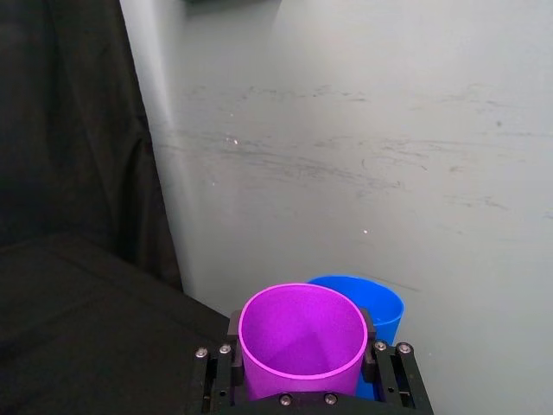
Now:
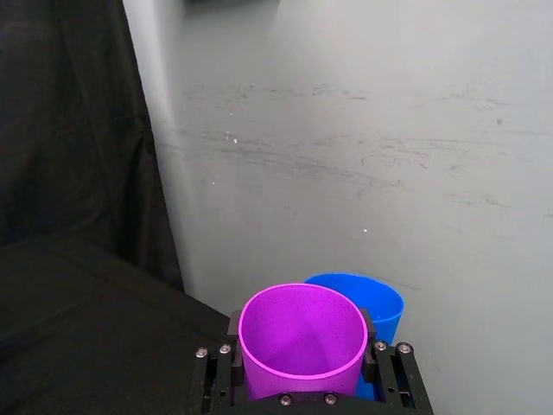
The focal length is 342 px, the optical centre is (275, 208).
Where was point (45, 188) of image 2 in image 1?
[45, 188]
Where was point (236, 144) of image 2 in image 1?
[236, 145]
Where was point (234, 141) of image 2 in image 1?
[234, 142]
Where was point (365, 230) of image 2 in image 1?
[365, 231]
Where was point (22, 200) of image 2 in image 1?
[22, 200]
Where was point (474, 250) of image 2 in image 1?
[474, 251]
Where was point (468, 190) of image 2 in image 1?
[468, 192]
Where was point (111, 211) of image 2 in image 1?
[110, 212]
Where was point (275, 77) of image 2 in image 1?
[275, 78]
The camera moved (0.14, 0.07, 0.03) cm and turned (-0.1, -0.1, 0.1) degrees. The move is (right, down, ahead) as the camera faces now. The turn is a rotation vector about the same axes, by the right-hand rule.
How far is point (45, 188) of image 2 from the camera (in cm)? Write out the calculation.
Same point in image 1: (45, 188)
Lens distortion: small
Without the rotation = (45, 188) rotated by (0.1, 0.1, -0.1) degrees = (46, 188)
Parallax in x = 46 - 45 = 1 px, too small to triangulate
Estimated depth: about 70.3 cm
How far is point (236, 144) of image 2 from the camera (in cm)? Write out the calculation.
Same point in image 1: (236, 145)
Lens distortion: small
Without the rotation = (236, 145) rotated by (0.1, 0.1, -0.1) degrees = (236, 144)
Parallax in x = 236 - 236 = 0 px, too small to triangulate
Estimated depth: about 77.5 cm
